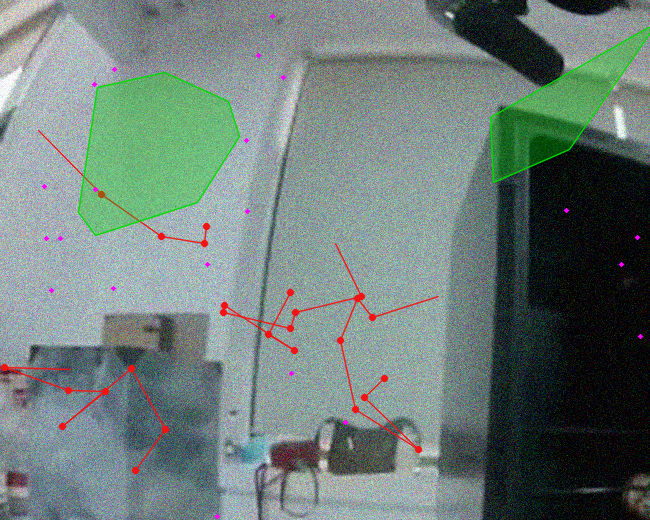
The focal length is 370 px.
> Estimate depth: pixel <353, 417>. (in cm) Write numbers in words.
One hundred fifty-one centimetres
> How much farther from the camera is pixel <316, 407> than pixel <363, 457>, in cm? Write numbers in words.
Twenty-three centimetres
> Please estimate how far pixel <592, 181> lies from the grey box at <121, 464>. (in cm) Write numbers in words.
One hundred twenty-five centimetres
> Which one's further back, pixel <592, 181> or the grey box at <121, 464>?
The grey box at <121, 464>
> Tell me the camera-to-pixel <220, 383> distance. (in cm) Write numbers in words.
One hundred forty-nine centimetres
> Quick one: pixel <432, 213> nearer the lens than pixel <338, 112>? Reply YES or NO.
YES
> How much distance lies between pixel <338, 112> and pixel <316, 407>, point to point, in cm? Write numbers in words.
One hundred forty-seven centimetres
